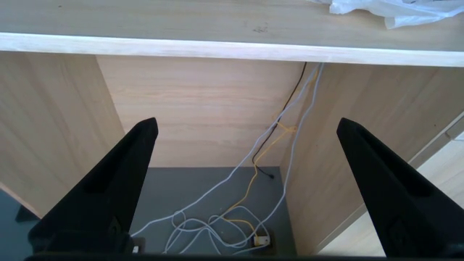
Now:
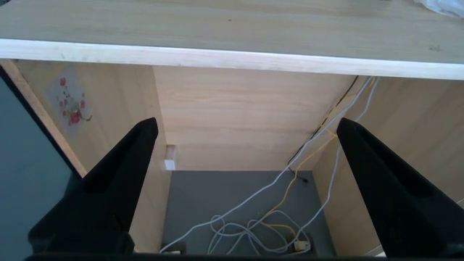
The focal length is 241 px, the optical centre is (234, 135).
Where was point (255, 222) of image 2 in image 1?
[216, 218]
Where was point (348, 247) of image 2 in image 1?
[304, 242]
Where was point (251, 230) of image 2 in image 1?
[211, 225]
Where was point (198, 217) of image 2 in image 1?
[160, 212]
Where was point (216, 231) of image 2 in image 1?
[176, 227]
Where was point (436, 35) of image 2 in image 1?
[260, 17]
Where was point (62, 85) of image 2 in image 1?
out of view
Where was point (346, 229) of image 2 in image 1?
[303, 224]
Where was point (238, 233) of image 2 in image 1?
[198, 228]
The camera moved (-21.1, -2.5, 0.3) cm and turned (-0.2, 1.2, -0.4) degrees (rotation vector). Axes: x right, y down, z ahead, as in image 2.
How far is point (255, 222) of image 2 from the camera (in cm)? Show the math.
Same point in image 1: (216, 218)
Lens distortion: small
Without the rotation = (216, 218) rotated by (0.2, -1.2, 0.4) degrees = (210, 217)
Shift in x = 210 - 255 = -45 px
Pixels from centre = 210 - 234 = -24 px
Depth = (focal length × move right - pixels from centre × move ahead) / shift = (241 × (-21.1) - (-24) × 0.3) / (-45) = (-5085.1 - (-7.2)) / (-45) = -5077.9 / (-45) = 112.8 cm
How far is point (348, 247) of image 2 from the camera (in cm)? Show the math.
Same point in image 1: (304, 242)
Lens distortion: small
Without the rotation = (304, 242) rotated by (0.2, -1.2, 0.4) degrees = (298, 241)
Shift in x = 298 - 348 = -50 px
Pixels from centre = 298 - 234 = 64 px
Depth = (focal length × move right - pixels from centre × move ahead) / shift = (241 × (-21.1) - 64 × 0.3) / (-50) = (-5085.1 - 19.2) / (-50) = -5104.3 / (-50) = 102.1 cm
